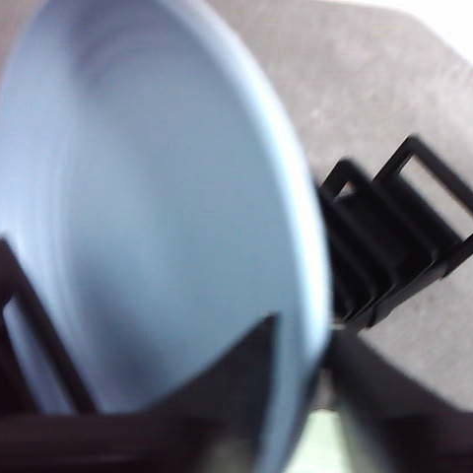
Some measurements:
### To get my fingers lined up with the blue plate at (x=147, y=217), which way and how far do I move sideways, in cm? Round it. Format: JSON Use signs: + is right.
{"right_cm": -7}

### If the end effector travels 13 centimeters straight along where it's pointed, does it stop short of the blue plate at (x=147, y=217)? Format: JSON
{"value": false}

